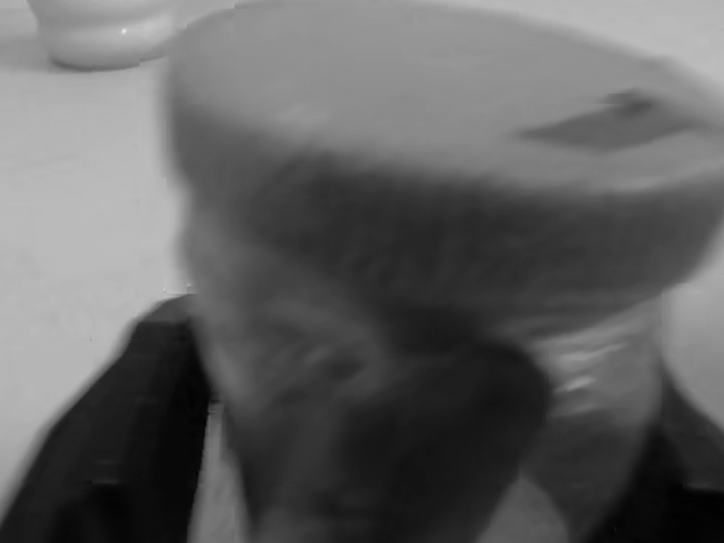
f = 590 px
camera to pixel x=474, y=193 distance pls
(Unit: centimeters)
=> 5.8
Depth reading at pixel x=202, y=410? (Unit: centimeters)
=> 7.6
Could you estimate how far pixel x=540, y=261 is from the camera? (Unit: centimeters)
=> 5.9
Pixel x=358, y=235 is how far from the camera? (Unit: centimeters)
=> 6.3
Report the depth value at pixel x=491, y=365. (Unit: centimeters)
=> 6.2
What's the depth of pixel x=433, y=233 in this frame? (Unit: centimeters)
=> 6.1
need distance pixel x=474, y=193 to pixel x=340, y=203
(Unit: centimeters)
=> 1.4
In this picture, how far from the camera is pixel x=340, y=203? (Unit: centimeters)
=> 6.1
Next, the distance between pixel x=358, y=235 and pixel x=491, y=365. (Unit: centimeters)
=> 2.0
